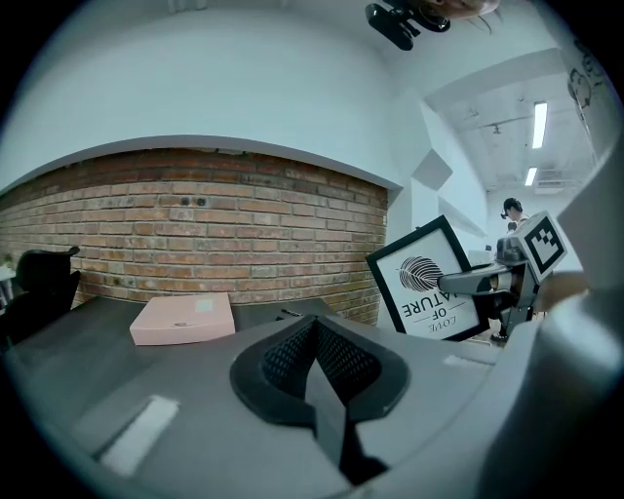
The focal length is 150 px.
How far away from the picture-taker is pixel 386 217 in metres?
0.936

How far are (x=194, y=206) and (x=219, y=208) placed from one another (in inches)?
4.19

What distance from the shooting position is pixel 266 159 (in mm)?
590

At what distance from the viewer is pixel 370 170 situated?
0.676m

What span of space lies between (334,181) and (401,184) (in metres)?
0.435

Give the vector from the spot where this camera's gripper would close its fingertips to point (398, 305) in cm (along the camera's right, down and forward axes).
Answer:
(13.4, 4.6, 11.2)

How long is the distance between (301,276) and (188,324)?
49.4 cm

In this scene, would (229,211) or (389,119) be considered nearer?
(229,211)

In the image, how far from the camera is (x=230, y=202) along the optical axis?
21.54 inches

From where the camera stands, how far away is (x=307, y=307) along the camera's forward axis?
0.620m

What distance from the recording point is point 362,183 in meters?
0.827

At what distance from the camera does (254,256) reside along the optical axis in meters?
0.606

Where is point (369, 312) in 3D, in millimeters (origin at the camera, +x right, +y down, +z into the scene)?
(372, 451, 932)

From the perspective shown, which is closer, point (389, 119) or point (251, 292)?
point (251, 292)

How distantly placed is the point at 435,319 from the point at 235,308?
0.650 metres

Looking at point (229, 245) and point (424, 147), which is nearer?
point (229, 245)

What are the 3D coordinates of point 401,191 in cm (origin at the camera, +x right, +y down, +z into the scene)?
(55.3, -35.6, 83.5)

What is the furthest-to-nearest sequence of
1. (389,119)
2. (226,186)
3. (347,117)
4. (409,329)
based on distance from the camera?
(389,119)
(347,117)
(226,186)
(409,329)

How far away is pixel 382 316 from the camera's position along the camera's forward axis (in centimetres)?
93.0

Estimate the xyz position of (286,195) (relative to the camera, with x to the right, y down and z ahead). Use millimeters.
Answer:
(-130, -235, 644)

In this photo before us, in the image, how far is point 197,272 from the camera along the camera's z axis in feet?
1.661

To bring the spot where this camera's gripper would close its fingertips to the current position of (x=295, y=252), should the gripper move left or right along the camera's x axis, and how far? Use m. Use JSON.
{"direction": "left", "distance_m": 0.096}

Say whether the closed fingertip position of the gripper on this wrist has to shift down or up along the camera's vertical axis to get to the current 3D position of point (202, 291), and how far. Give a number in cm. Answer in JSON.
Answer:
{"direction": "down", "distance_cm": 13.5}

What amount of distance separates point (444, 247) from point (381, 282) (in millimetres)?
116

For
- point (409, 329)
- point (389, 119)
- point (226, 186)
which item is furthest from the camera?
point (389, 119)

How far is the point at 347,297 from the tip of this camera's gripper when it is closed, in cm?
79.1

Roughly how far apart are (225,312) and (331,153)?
28.71 inches
